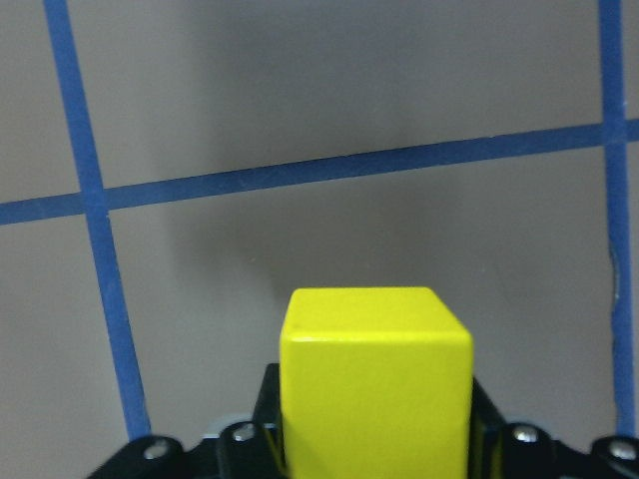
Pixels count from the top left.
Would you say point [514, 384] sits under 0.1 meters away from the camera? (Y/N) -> N.
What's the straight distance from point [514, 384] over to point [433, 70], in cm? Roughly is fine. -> 16 centimeters.
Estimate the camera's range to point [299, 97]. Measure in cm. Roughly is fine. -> 22 centimeters.
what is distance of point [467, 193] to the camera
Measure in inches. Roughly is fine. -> 9 inches.
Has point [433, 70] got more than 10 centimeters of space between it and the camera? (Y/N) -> Y.
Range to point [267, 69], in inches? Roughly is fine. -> 8 inches.
